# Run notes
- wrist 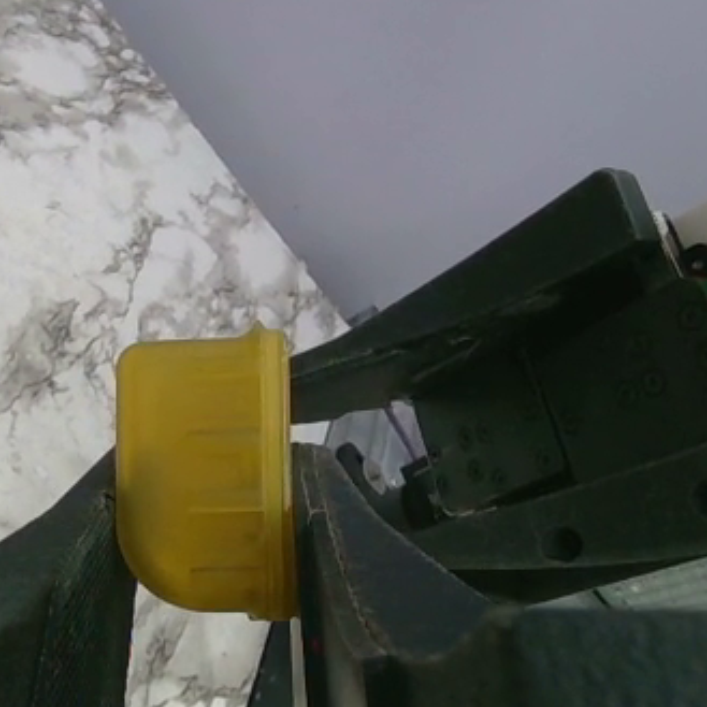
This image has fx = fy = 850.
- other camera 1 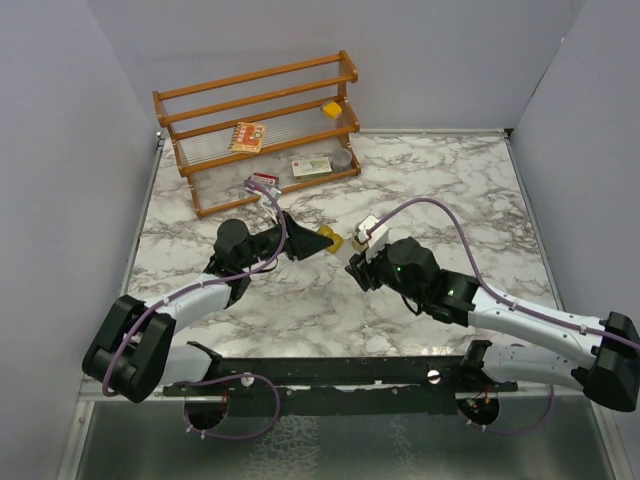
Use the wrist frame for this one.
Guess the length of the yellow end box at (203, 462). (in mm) Approx. 36 mm
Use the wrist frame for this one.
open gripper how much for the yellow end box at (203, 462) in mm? Approx. 24 mm
